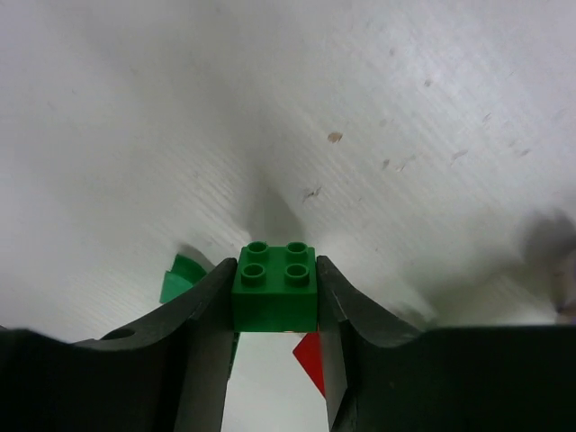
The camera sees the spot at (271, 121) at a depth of 5.8 inches.
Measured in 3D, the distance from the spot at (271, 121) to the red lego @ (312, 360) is 4.3 inches.
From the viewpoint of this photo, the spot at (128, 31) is 5.3 inches away.
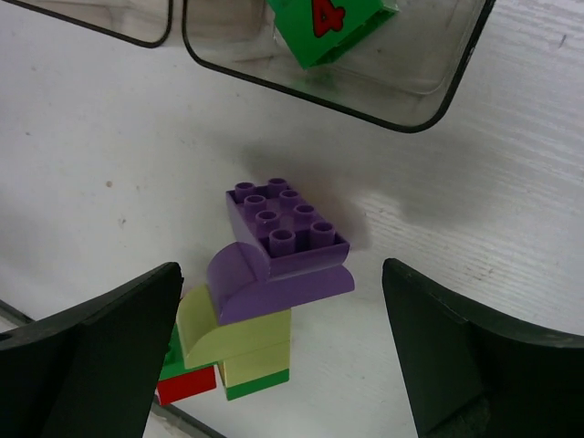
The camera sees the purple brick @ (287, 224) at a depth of 5.6 inches.
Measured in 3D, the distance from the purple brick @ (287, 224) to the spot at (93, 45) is 5.9 inches.
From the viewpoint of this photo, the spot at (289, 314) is 6.2 inches away.
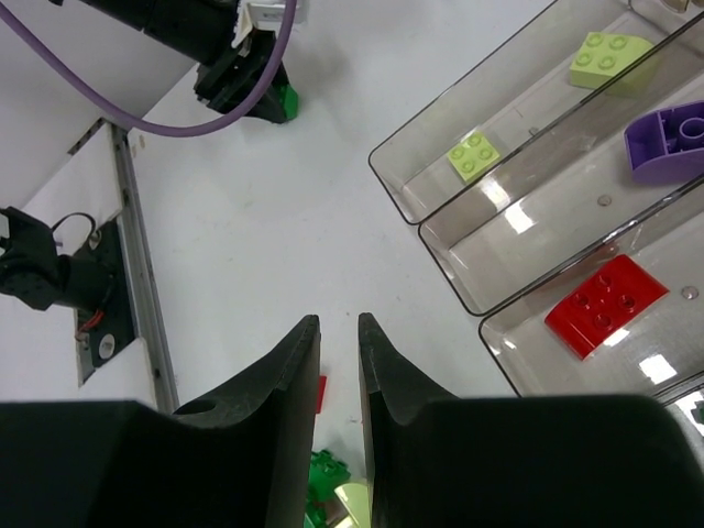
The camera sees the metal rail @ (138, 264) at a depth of 21.8 inches.
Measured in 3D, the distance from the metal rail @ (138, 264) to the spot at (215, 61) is 11.5 inches.
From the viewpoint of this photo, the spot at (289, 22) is 13.1 inches away.
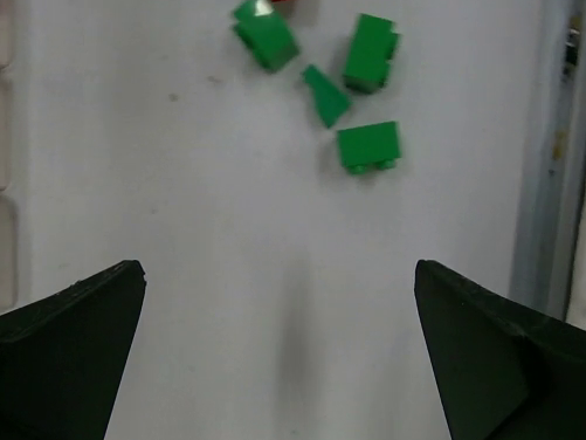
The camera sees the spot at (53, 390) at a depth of 3.8 inches.
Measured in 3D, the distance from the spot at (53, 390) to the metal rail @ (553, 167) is 10.1 inches.
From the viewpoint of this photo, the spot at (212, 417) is 11.4 inches away.
